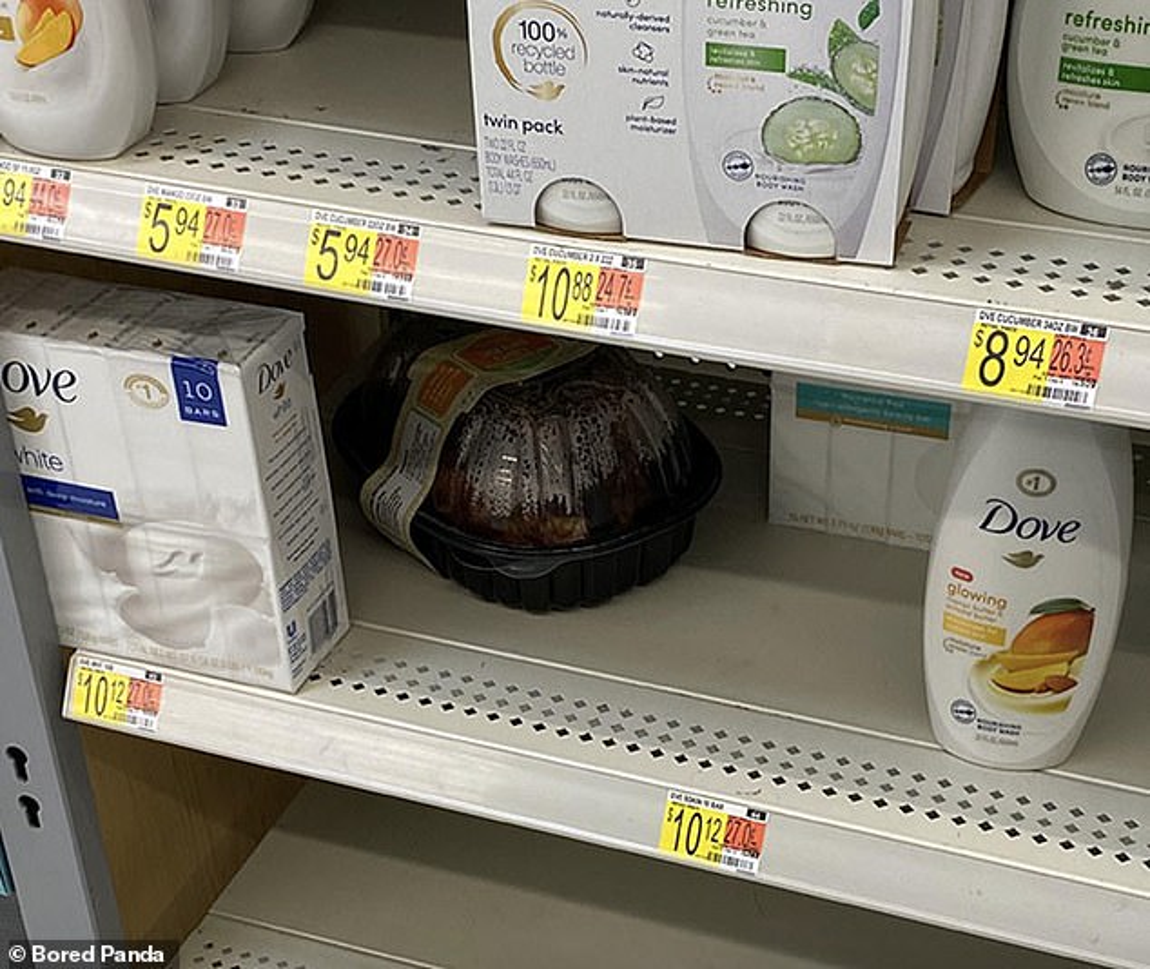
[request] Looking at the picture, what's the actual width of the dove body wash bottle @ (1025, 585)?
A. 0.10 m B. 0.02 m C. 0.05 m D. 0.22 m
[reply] A
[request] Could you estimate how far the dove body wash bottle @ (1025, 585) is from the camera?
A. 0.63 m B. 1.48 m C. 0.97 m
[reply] B
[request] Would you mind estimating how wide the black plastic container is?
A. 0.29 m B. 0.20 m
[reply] B
